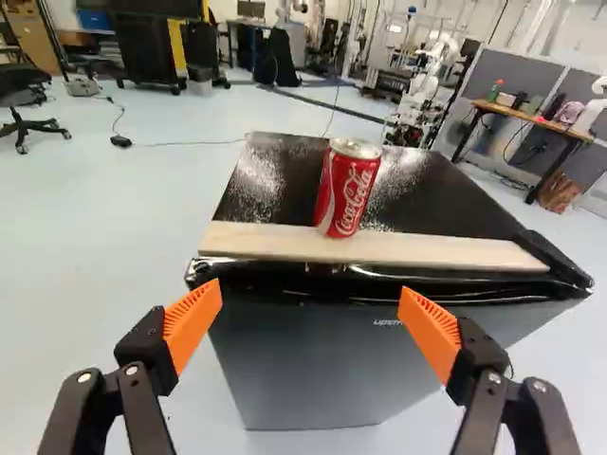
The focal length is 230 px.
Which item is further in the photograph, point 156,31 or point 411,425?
point 156,31

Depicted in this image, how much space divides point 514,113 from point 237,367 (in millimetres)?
3152

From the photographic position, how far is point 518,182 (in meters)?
2.770

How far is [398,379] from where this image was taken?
43.5 centimetres

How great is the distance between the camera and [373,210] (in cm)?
34.6

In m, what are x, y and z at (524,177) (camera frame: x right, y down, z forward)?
(2.580, -0.737, 2.720)

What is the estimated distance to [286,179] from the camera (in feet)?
1.273

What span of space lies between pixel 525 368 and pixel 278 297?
4.599 ft

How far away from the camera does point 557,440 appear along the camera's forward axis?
0.249 feet

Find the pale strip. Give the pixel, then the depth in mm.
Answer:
(447,249), 291 mm

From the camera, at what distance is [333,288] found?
24.7cm

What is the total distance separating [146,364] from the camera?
110mm

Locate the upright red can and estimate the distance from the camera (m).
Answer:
[348, 189], 0.234 m

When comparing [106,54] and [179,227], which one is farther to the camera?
[106,54]

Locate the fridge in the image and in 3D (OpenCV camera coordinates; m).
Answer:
(313,365), at (0.002, 0.202, 0.360)

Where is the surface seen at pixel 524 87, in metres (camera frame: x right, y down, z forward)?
(2.231, -1.580, 2.300)

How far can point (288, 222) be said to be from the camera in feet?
0.993

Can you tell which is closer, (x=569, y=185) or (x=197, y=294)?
(x=197, y=294)

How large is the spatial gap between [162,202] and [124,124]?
1.694 m

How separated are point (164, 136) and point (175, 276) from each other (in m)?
1.944
